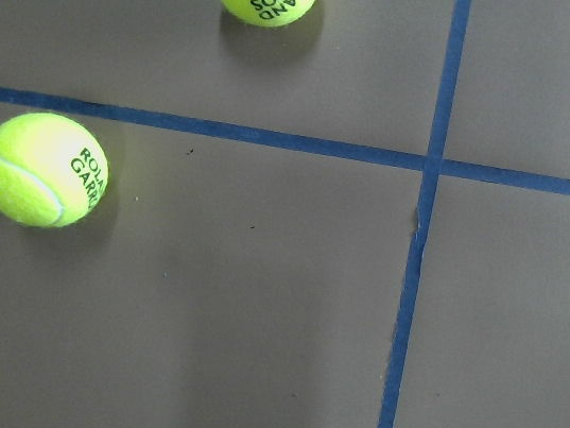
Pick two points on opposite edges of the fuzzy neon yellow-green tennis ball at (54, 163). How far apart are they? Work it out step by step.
True size: about 6.6 cm
Edge pixels: (54, 114), (54, 226)
Apparent size = 226 - 114 = 112 px
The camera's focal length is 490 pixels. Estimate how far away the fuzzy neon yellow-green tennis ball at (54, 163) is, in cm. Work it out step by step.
Distance = focal length * true size / apparent size = 490 * 6.6 / 112 = 28.9 cm
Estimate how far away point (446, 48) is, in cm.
31.4
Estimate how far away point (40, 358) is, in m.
0.337
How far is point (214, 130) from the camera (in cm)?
32.6
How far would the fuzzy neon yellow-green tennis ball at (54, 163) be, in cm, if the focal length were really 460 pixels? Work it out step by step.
Distance = focal length * true size / apparent size = 460 * 6.6 / 112 = 27.1 cm
